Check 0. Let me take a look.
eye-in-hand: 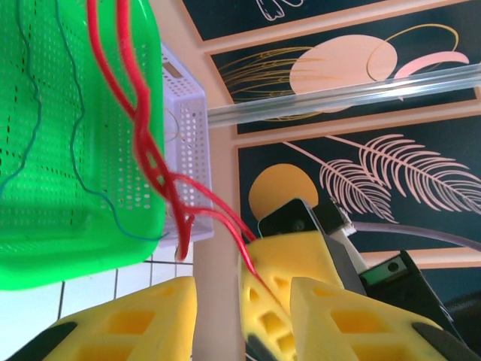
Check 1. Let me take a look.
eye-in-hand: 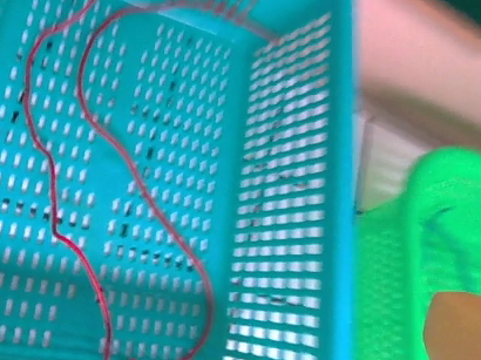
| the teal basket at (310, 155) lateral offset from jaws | 7.8cm right |
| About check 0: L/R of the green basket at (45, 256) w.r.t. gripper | left |
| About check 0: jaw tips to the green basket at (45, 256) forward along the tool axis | 12.7cm |
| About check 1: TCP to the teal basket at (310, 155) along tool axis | 20.8cm |
